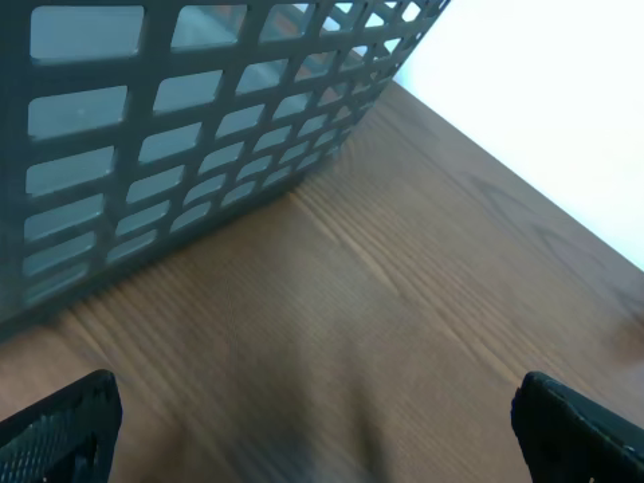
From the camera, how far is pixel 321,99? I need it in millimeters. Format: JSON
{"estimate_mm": 232}
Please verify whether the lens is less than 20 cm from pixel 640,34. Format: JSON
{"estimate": false}
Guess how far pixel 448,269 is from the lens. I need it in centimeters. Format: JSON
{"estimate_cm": 38.2}
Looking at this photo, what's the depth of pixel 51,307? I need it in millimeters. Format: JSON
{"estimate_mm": 205}
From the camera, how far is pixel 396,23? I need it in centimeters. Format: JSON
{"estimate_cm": 22.6}
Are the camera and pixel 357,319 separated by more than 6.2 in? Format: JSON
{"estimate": true}
